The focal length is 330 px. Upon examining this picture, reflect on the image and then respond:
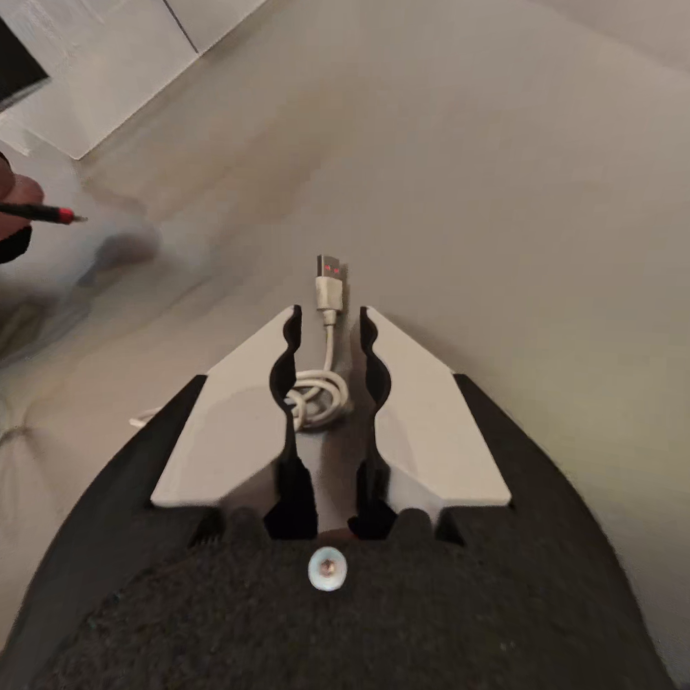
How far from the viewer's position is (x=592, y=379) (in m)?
0.133

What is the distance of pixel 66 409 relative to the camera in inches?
7.97

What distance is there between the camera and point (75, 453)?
192mm

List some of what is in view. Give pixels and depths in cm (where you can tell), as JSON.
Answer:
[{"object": "white cable", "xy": [329, 289]}, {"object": "table", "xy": [514, 163], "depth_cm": 16.3}]

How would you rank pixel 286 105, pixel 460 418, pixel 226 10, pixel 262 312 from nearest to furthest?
pixel 460 418 < pixel 262 312 < pixel 286 105 < pixel 226 10

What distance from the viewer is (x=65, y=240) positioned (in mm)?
244

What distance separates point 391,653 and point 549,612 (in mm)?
23

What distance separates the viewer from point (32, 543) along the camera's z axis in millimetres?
185

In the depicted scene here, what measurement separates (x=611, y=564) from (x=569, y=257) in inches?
5.05

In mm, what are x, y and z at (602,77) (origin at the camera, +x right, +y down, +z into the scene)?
(123, -129, 162)

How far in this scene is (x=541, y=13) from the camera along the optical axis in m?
0.180

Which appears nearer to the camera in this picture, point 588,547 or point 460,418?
point 588,547

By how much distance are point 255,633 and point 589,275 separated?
0.543 feet

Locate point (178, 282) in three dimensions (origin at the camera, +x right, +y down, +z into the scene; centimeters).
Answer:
(-10.6, -4.0, 20.3)

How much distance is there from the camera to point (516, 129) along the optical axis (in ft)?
0.549

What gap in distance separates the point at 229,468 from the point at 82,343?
211 mm

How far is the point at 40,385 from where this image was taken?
0.700ft

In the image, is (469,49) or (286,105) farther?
(286,105)
